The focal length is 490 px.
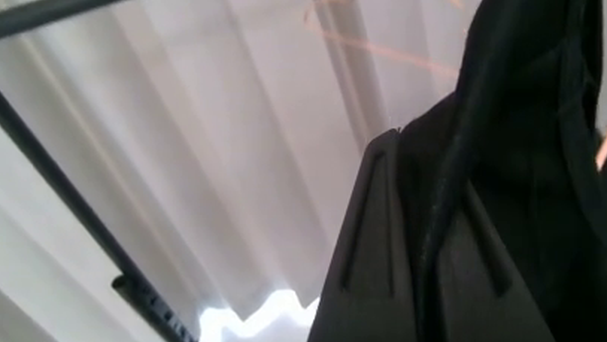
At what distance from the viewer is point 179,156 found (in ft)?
3.881

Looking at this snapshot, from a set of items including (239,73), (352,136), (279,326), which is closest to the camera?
(239,73)

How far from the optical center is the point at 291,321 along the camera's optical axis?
4.740ft

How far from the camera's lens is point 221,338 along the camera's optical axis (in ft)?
4.824

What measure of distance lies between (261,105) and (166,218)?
1.312 feet

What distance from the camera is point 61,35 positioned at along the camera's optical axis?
3.185ft

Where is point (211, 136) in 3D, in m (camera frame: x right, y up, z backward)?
(-0.209, 0.080, -1.157)

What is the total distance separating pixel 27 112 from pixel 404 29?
80.8 cm

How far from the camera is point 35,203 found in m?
1.159

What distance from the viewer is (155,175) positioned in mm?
1200

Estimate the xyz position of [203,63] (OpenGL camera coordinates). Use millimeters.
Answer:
(-206, 226, -1047)

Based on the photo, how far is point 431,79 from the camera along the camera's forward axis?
1.187 meters

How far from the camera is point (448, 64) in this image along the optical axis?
1.170 metres

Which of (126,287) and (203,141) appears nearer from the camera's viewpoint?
(126,287)

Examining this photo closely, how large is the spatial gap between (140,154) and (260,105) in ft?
0.970

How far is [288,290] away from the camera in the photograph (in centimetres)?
150.1

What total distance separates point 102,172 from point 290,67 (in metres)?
0.489

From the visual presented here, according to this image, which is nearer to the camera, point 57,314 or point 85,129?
point 85,129

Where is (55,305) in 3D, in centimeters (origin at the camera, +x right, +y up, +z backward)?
(-63.7, -34.9, -135.1)

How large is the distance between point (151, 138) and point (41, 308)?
58.9cm

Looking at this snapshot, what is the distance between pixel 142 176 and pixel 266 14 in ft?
1.609

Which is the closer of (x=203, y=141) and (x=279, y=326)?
(x=203, y=141)

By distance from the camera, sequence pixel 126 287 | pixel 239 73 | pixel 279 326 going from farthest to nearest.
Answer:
1. pixel 279 326
2. pixel 239 73
3. pixel 126 287
